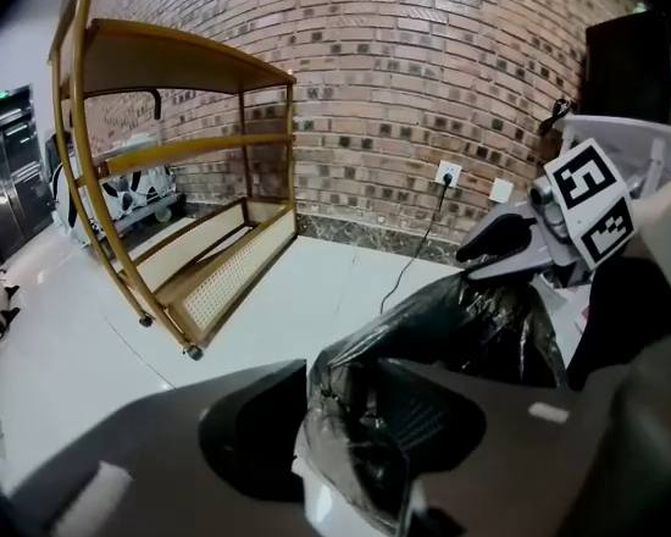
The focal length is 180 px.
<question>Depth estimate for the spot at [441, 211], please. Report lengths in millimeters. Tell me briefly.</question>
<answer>The depth of the spot at [441, 211] is 685 millimeters.</answer>
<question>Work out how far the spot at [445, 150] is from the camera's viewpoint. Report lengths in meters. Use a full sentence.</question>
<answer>In camera coordinates, the spot at [445, 150] has a depth of 0.548 meters.</answer>
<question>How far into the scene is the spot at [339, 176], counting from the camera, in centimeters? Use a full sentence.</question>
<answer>From the viewpoint of this photo, the spot at [339, 176] is 71.2 centimeters away.</answer>
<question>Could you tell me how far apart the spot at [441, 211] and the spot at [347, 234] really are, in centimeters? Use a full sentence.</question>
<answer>In the real scene, the spot at [441, 211] and the spot at [347, 234] are separated by 42.2 centimeters, point to point.</answer>
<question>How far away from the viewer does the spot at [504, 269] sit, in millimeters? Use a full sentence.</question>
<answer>The estimated depth of the spot at [504, 269] from the camera is 152 millimeters.</answer>
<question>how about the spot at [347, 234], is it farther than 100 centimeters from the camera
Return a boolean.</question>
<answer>false</answer>
